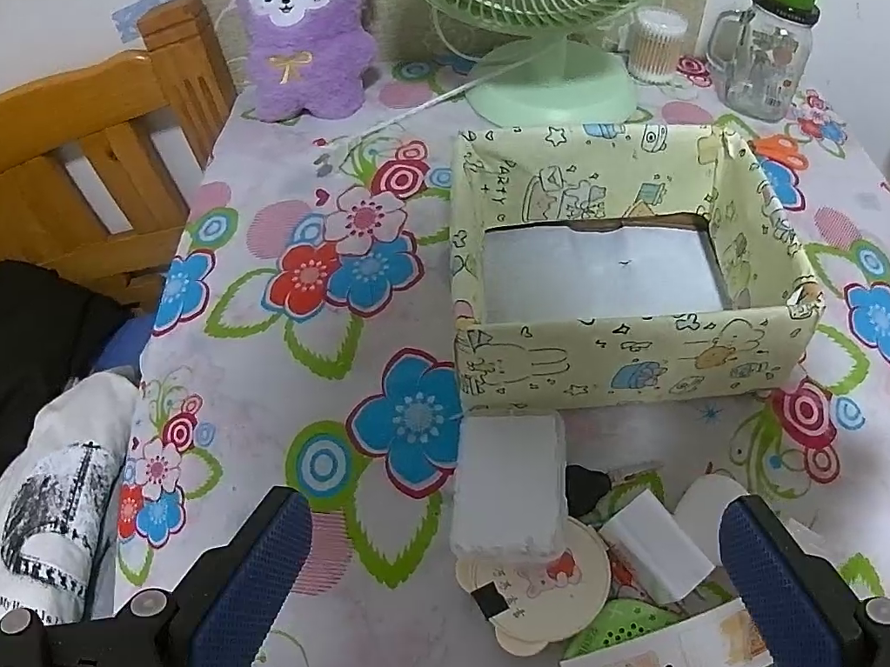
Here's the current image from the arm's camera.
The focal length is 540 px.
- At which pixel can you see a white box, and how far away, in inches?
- (508,483), 10.6 inches
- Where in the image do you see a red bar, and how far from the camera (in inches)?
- This photo doesn't show any red bar.
